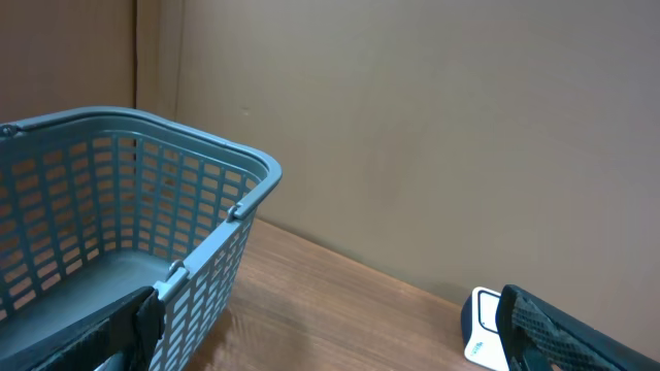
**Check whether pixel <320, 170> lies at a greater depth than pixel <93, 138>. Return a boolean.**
true

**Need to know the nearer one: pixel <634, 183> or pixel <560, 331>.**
pixel <560, 331>

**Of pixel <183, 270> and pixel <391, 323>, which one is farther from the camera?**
pixel <391, 323>

